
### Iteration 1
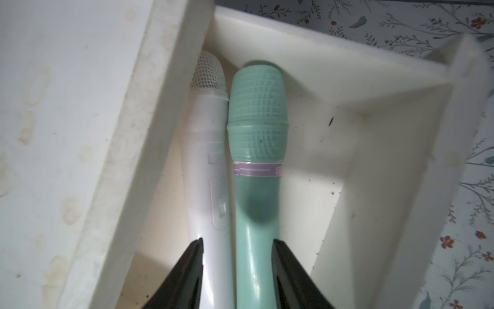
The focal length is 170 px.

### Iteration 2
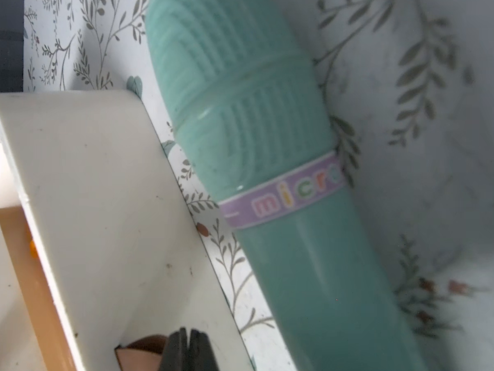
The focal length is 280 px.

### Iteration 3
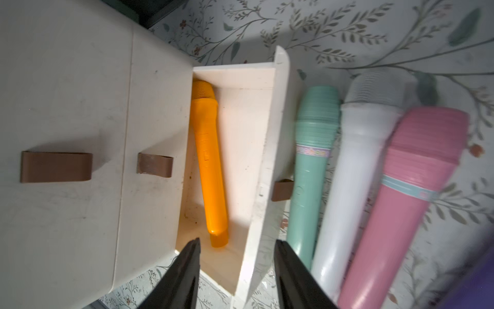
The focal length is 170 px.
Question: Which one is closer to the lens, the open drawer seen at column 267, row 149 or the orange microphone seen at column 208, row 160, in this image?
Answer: the open drawer

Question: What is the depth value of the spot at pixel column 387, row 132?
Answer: 6.3 inches

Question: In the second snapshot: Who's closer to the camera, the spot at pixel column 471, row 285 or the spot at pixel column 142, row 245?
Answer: the spot at pixel column 471, row 285

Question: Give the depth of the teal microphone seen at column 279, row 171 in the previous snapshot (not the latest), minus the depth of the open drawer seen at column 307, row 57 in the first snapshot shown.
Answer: -1.0 inches

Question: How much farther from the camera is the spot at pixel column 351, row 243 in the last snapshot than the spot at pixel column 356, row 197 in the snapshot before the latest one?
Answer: 3.2 inches

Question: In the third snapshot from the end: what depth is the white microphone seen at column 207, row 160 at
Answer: 4.9 inches

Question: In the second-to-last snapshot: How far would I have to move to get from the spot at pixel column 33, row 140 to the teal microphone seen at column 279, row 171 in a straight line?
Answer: 4.1 inches

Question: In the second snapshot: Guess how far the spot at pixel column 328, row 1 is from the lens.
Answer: 3.7 inches

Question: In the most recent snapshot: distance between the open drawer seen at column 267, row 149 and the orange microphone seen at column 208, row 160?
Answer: 4.4 inches

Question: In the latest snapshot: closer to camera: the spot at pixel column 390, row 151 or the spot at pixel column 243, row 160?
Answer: the spot at pixel column 390, row 151

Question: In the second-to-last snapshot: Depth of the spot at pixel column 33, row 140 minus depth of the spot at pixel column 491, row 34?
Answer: 1.1 inches

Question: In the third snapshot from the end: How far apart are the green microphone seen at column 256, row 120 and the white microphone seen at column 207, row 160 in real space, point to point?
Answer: 1.7 inches

